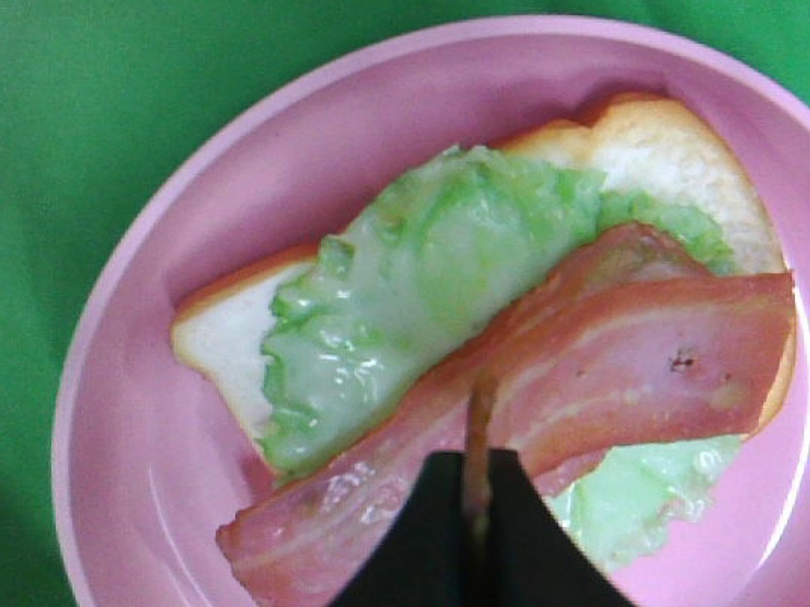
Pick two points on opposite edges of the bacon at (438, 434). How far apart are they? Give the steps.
Actual span ≈ 14.3 cm
Edge pixels: (219, 530), (790, 282)
Span in the image = √((790 - 219)² + (530 - 282)²) = 623 px
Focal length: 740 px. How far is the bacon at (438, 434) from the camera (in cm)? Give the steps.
Distance from the camera = focal length · actual span / span in the image = 740 · 14.3 / 623 = 17.0 cm
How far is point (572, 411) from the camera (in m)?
0.167
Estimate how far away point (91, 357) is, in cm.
15.5
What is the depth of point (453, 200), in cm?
16.0
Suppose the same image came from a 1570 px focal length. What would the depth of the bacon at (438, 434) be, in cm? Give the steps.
Distance from the camera = focal length · actual span / span in the image = 1570 · 14.3 / 623 = 36.0 cm
